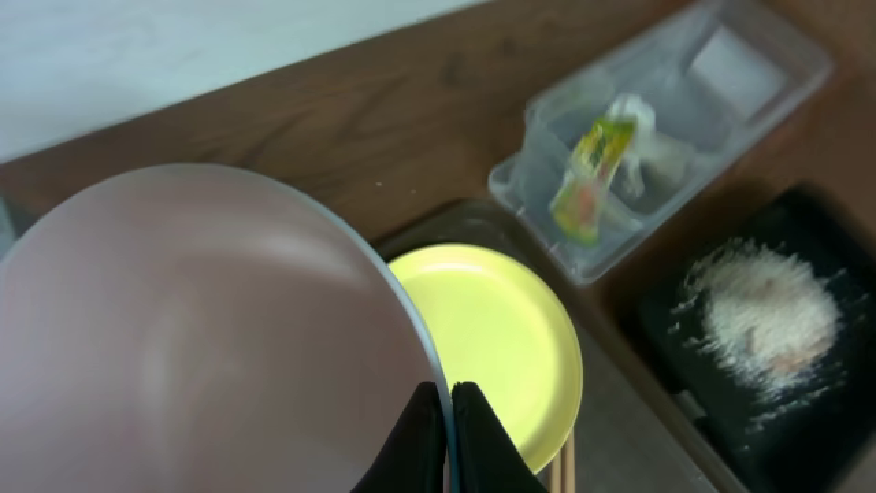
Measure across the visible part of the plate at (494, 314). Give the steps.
Real size ≈ 17.9 cm
Opposite edges: (455, 244), (558, 450)
Size in pixels = √((558 − 455)² + (450 − 244)²) = 230 px
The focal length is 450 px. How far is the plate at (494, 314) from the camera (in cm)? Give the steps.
Depth = focal length × real size ÷ size in pixels = 450 × 17.9 ÷ 230 = 35.0 cm
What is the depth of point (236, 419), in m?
0.135
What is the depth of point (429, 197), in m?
0.415
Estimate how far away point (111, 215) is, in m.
0.127
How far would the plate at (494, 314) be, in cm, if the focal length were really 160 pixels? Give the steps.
Depth = focal length × real size ÷ size in pixels = 160 × 17.9 ÷ 230 = 12.5 cm
